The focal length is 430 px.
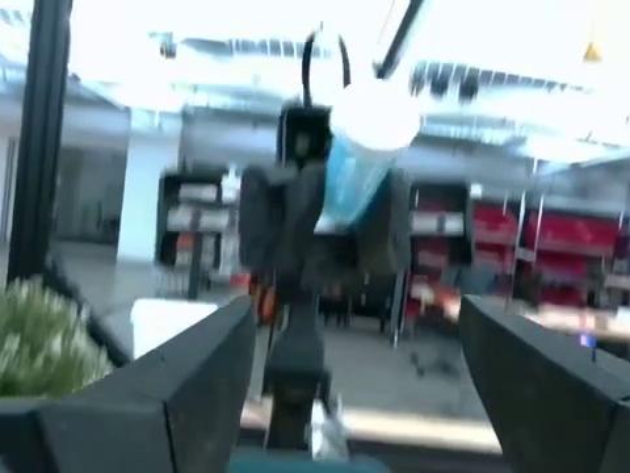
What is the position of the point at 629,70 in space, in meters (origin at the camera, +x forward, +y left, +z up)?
(3.605, -2.699, 1.427)

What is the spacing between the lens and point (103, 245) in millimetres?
4963

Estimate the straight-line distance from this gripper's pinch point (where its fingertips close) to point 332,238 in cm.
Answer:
13.8

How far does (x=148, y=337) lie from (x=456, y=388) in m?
2.32

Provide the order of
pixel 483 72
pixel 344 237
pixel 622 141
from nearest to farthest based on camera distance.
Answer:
pixel 344 237 < pixel 483 72 < pixel 622 141

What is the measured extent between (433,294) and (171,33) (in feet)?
10.64

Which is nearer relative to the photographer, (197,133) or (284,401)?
(284,401)

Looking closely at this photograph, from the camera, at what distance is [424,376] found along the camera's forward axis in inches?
134.62

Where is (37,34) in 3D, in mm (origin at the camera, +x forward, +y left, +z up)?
(525, 346, 251)

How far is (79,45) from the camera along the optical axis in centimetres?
409.4

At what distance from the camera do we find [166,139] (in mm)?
4883

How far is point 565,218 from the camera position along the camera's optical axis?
427.1cm

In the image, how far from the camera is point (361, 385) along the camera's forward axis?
121.43 inches

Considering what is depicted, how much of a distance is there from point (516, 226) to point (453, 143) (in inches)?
44.61

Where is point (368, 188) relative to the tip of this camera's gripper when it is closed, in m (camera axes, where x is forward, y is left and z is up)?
(0.049, -0.009, 0.037)

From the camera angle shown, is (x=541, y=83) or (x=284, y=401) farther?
(x=541, y=83)

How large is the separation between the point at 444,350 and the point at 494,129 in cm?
248.2

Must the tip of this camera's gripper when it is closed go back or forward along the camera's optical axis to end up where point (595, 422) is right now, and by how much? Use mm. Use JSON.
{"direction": "back", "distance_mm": 48}

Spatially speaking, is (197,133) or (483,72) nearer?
(483,72)

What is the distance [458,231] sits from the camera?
258 mm

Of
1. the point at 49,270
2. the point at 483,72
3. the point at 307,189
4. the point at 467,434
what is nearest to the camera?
the point at 307,189

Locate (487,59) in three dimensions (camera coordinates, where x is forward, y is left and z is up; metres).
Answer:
(3.782, -1.547, 1.583)

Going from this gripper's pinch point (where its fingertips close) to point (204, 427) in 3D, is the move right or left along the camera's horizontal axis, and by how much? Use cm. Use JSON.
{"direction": "left", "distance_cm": 2.9}

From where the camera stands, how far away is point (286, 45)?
3825mm

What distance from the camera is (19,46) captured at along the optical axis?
3.90 metres

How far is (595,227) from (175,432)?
502.9cm
